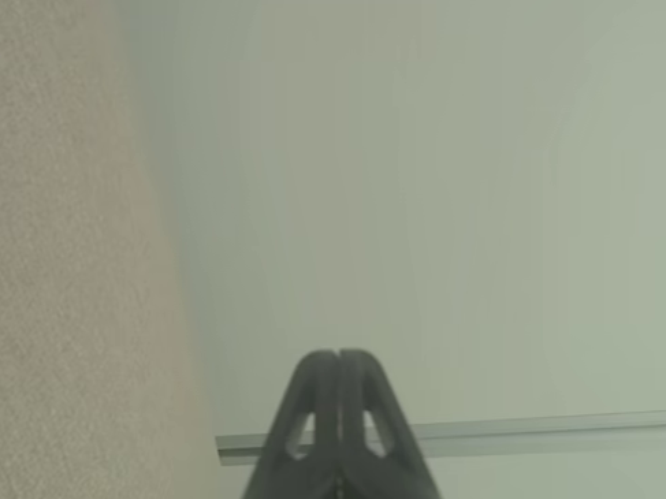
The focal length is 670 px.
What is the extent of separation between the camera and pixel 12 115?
259 mm

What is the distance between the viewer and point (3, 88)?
254 millimetres

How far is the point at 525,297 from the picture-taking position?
66.8 centimetres

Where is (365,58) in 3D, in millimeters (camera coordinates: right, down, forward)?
(29, -163, 598)

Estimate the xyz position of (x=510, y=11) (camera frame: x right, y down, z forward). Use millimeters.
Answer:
(148, -196, 577)

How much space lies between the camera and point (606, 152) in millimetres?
603

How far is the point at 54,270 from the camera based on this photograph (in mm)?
275

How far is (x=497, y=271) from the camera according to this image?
25.96 inches

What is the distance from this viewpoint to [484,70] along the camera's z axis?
1.947 feet

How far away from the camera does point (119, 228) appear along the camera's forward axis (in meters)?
0.360

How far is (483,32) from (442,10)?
3.9 centimetres

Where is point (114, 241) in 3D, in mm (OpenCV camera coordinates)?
(-112, -3, 349)

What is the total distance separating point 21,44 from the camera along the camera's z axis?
27.3cm

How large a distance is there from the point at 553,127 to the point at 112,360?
1.437ft
